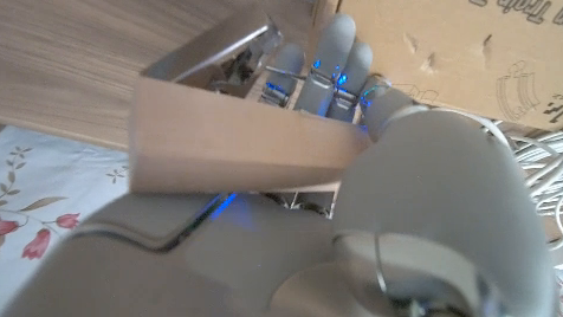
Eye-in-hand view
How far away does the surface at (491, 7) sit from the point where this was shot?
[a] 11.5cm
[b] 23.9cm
[a]
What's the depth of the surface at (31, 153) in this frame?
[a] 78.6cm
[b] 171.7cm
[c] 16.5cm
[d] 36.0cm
[d]
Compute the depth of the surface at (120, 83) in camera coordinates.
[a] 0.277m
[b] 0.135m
[a]
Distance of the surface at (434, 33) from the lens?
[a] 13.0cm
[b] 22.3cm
[a]
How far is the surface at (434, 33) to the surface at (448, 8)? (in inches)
0.5in
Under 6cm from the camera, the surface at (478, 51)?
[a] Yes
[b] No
[b]
